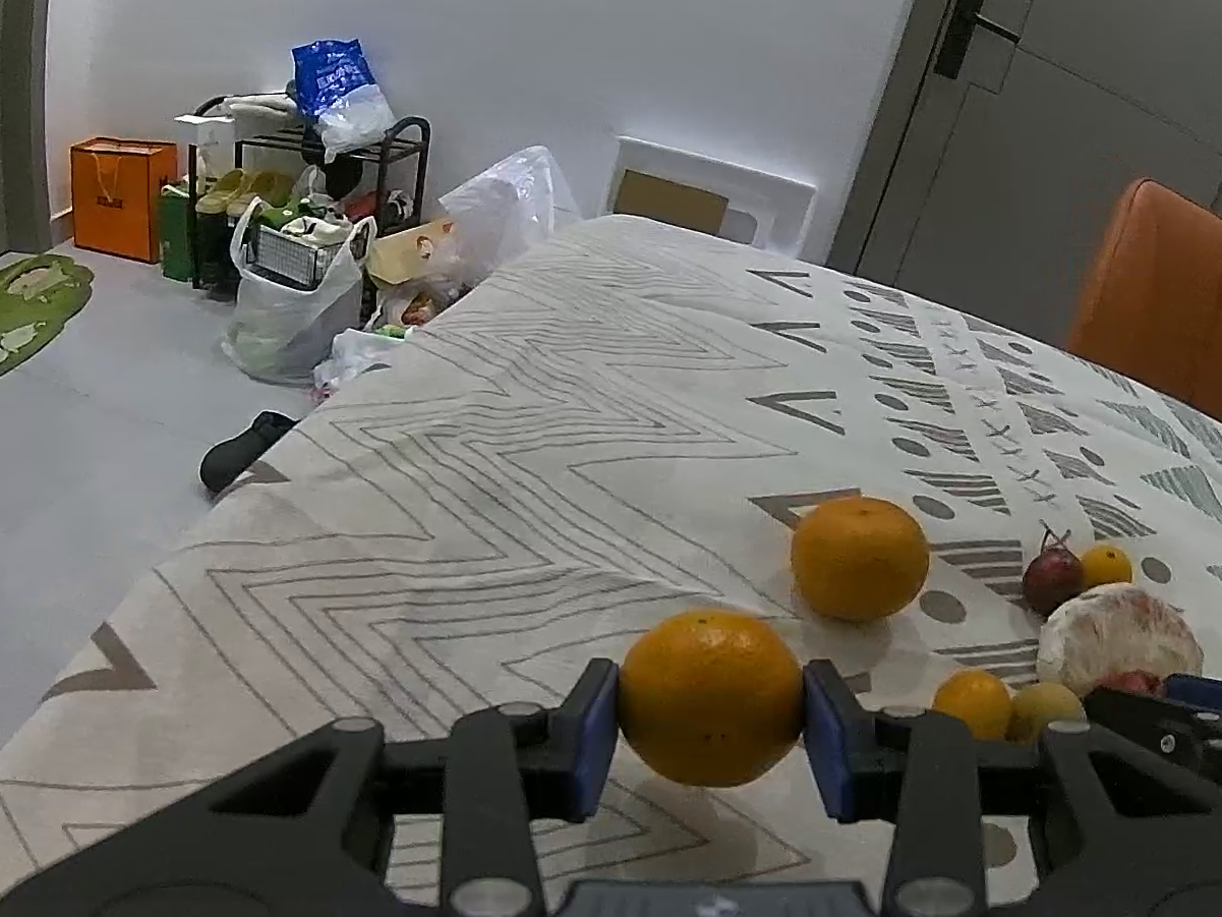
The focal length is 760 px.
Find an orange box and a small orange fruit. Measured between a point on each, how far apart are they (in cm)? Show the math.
Orange box: at (119, 178), depth ≈ 155.4 cm
Small orange fruit: at (860, 559), depth ≈ 22.9 cm
Difference in the image plane ≈ 203.3 cm
Depth difference = 155.4 − 22.9 = 132.5 cm
Distance = √(difference in the image plane² + depth difference²) = √(203.3² + 132.5²) = 242.7 cm
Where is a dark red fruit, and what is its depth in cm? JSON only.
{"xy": [1052, 578], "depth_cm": 26.7}
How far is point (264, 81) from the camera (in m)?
1.54
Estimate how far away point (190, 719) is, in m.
0.15
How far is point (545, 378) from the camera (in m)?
0.31
